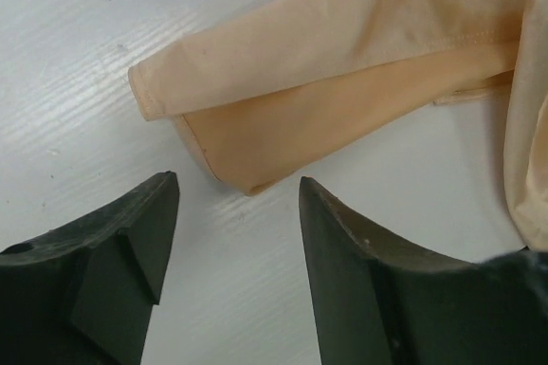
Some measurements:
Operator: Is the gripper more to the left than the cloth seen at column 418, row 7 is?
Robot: yes
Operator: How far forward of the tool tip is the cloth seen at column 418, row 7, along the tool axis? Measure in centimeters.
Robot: roughly 11.7 centimetres
